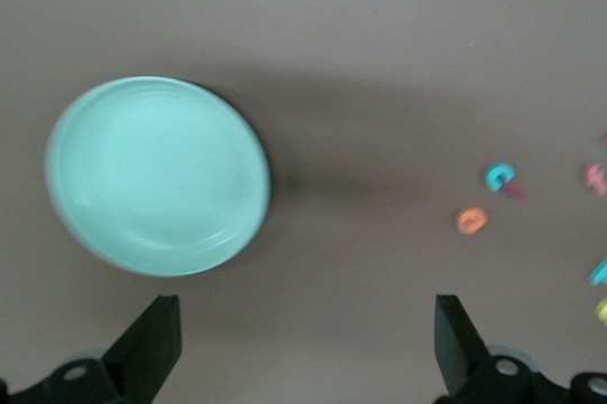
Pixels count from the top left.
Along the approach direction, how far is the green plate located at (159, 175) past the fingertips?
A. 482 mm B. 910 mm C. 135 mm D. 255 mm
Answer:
D.
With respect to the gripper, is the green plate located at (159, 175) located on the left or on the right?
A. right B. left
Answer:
B.
